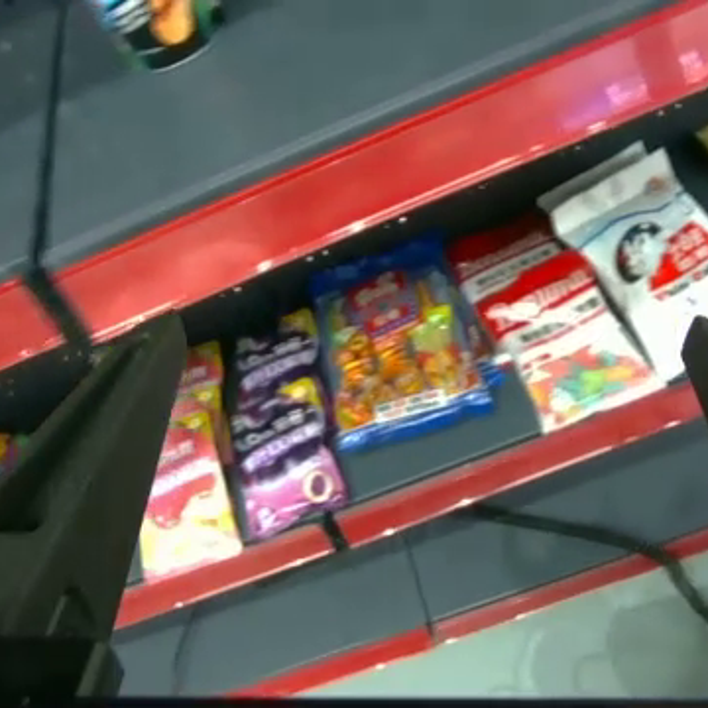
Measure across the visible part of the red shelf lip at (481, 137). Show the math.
True size: about 3.6 cm
Opposite edges: (464, 96), (496, 172)
Size in pixels = sqrt((496 - 464)^2 + (172 - 96)^2) = 82 px
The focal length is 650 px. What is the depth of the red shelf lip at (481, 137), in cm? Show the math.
Depth = focal length * true size / size in pixels = 650 * 3.6 / 82 = 28.5 cm
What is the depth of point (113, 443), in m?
0.092
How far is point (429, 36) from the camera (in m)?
0.311
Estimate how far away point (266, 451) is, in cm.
69.5
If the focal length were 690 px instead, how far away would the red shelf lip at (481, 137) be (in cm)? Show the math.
Depth = focal length * true size / size in pixels = 690 * 3.6 / 82 = 30.3 cm
